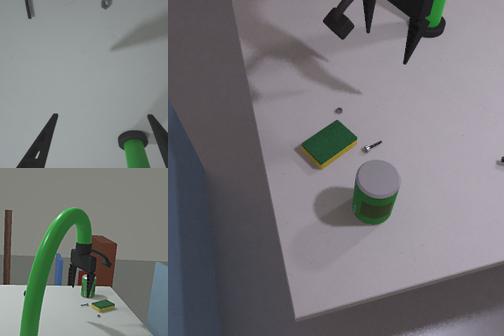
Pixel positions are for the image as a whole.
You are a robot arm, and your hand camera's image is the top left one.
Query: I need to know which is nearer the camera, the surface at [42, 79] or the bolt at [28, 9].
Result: bolt at [28, 9]
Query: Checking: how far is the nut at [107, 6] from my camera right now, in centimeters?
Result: 18.8
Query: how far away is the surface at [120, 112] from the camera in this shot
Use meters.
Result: 0.326
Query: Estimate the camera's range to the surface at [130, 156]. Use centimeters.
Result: 33.0
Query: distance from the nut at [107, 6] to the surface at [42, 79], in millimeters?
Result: 193
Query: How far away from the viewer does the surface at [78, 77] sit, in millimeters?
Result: 273
